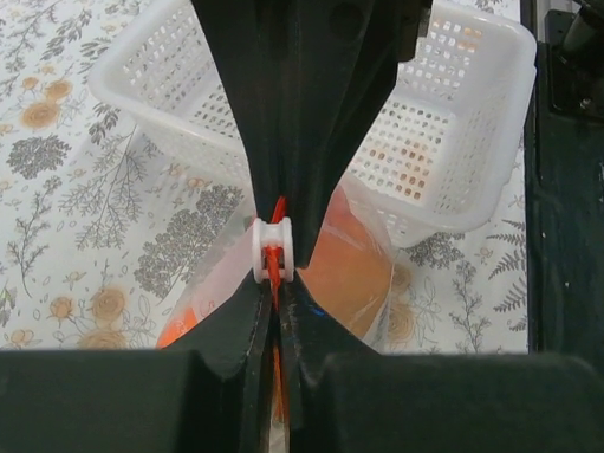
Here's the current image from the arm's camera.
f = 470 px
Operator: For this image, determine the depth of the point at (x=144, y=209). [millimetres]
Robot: 437 millimetres
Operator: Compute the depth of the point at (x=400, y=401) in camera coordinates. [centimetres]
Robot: 3.1 centimetres
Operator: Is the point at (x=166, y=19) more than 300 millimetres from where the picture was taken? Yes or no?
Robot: Yes
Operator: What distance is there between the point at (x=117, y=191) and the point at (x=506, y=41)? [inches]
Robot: 15.7 inches
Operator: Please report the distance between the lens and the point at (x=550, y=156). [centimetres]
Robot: 50.3 centimetres
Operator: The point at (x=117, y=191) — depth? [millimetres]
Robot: 446 millimetres
